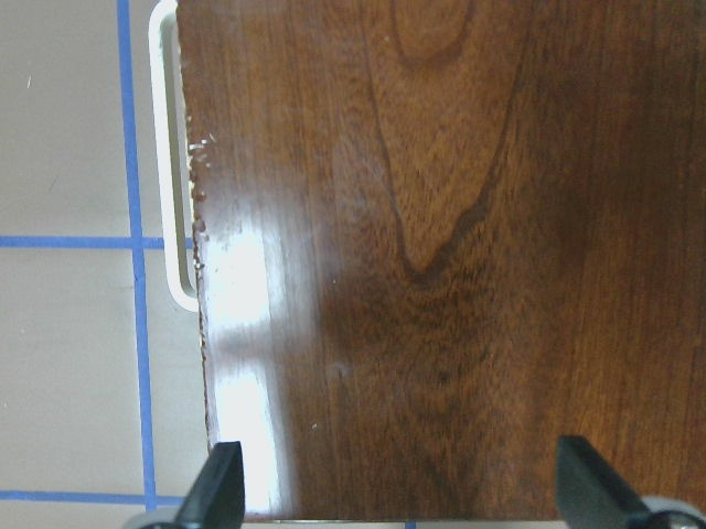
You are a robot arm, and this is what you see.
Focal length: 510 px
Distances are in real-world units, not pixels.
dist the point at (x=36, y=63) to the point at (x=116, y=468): 36 centimeters.
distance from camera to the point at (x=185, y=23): 21 centimeters.
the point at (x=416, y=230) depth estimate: 22 centimeters.
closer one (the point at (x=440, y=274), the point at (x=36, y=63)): The point at (x=440, y=274).
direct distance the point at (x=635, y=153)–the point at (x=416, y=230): 10 centimeters.
